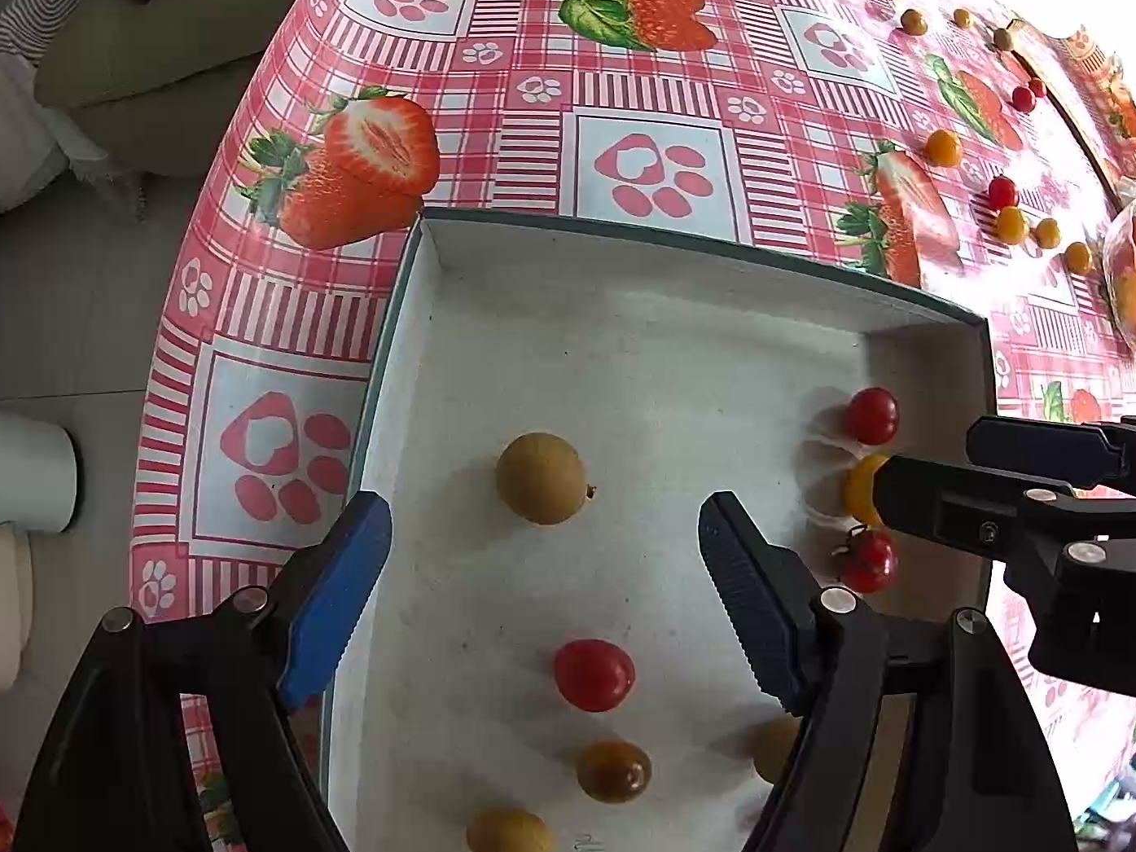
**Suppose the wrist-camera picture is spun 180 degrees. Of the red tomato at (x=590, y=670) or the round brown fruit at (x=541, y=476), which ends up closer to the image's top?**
the red tomato

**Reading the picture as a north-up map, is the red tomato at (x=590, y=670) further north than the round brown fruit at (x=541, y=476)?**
no

